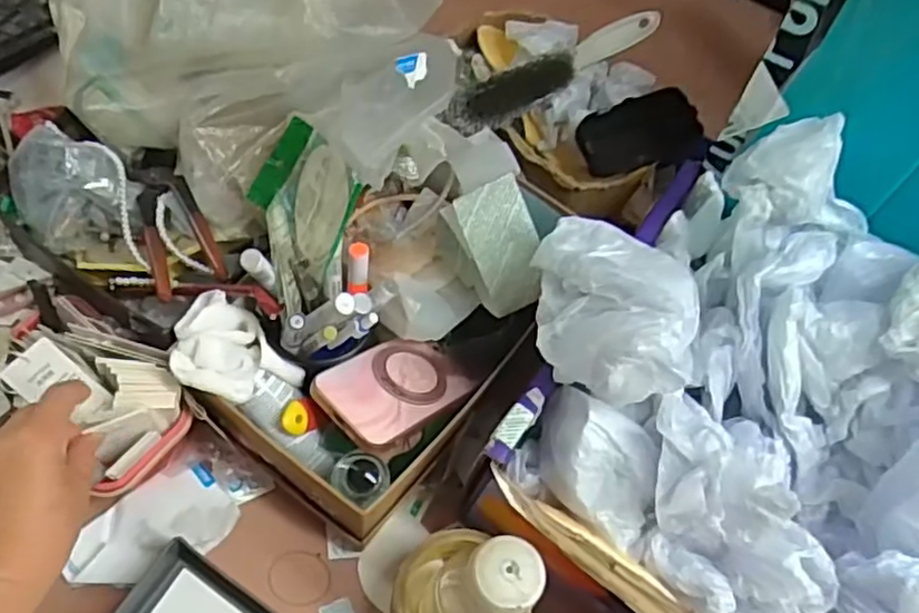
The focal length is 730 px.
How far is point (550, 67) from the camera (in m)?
0.586
